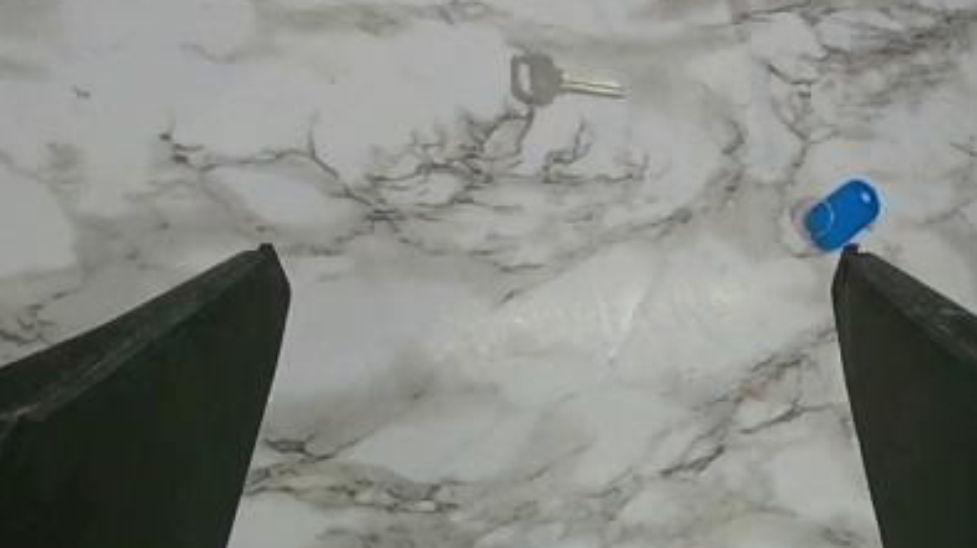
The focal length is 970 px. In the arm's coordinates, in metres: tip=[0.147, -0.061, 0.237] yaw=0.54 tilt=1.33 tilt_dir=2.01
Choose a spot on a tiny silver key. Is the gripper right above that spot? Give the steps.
Tiny silver key: at (559, 80)
Where the gripper would land: (350, 462)
Offset right in the picture ≈ 0.074 m
Offset up in the picture ≈ 0.168 m
Picture right, in the arm's axes = (cos(yaw), sin(yaw)) = (cos(0.54), sin(0.54)) = (0.858, 0.514)
Picture up, in the arm's axes = (-sin(yaw), cos(yaw)) = (-0.514, 0.858)
Move = offset right × picture right + offset up × picture up = 0.074 × (0.858, 0.514) + 0.168 × (-0.514, 0.858) = (-0.023, 0.182) m
Goal = tip + move = (0.147, -0.061) + (-0.023, 0.182) = (0.124, 0.121) m
Distance to move = √((-0.023)² + 0.182²) = 0.183 m
Lined up (within 0.02 m)? 0.183 ≥ 0.02, so no
